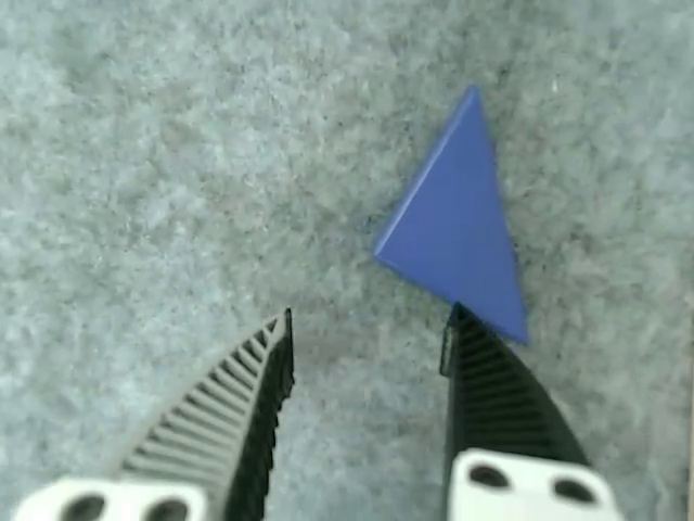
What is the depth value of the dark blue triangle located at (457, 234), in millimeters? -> 123 millimeters, roughly.
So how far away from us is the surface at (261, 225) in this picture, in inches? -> Around 5.0 inches.
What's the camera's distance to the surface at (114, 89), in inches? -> About 4.7 inches from the camera.
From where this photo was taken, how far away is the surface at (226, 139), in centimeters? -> It's 12.5 centimeters away.
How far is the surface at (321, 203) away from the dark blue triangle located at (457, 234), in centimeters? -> Around 3.6 centimeters, point to point.
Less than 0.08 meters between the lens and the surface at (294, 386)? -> No.
